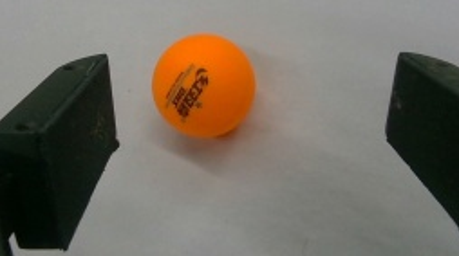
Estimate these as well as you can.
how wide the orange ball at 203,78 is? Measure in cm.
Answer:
Best guess: 3.8 centimeters.
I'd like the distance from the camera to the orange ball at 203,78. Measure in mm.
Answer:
I'd estimate 134 millimeters.
